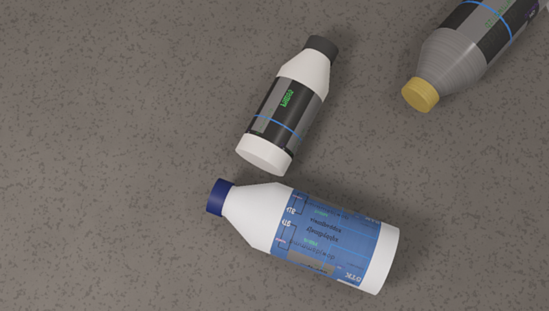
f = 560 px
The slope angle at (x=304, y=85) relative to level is 14 degrees.
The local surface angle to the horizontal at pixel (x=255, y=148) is 13 degrees.
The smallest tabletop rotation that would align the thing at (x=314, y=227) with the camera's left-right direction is 21 degrees.
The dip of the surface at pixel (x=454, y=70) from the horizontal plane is 35 degrees.
